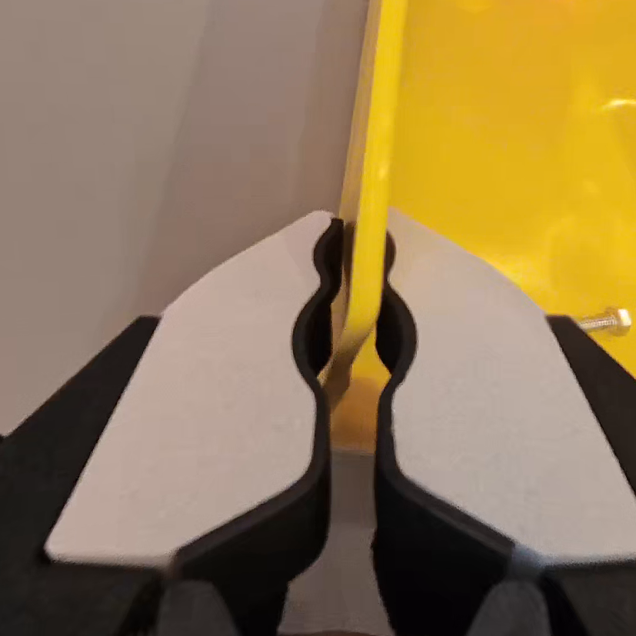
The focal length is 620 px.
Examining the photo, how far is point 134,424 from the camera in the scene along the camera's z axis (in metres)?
0.08

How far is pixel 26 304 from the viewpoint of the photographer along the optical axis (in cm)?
18.0

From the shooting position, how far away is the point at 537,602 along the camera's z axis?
0.196ft

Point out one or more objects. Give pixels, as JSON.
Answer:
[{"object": "silver bolt", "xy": [604, 321]}]

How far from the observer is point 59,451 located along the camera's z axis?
78 millimetres

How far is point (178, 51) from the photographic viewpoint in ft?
0.68

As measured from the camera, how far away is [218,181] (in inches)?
7.84

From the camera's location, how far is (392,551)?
7.8 centimetres

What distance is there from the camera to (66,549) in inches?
2.68
